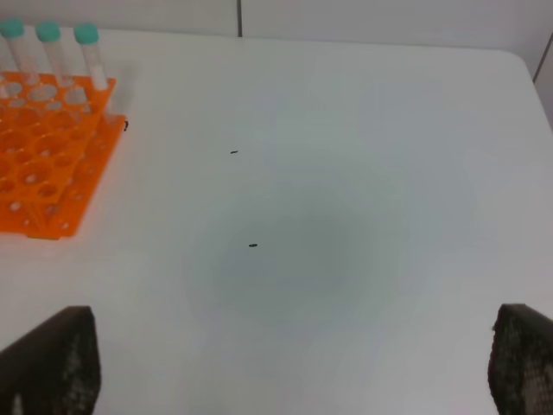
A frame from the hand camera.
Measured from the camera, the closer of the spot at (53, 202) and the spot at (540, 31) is the spot at (53, 202).
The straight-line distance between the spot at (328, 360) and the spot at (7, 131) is thirty-four centimetres.
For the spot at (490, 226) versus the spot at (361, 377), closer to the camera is the spot at (361, 377).
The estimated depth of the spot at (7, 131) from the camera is forty-eight centimetres.
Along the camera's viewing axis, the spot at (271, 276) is forty-six centimetres out.
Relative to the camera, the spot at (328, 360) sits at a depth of forty-one centimetres.
